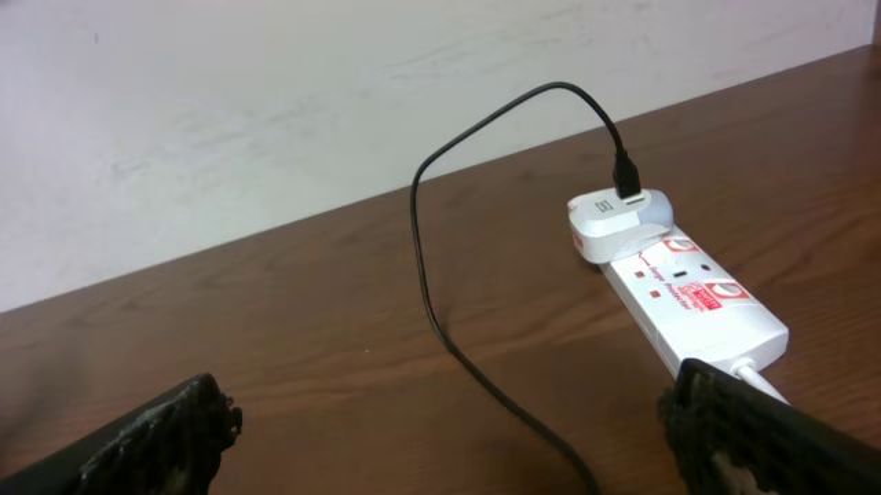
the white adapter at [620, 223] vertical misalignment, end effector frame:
down 46 millimeters
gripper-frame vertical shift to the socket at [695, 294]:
down 72 millimeters
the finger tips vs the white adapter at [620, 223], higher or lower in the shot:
lower
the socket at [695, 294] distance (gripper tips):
243 millimeters
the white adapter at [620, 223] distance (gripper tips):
263 millimeters
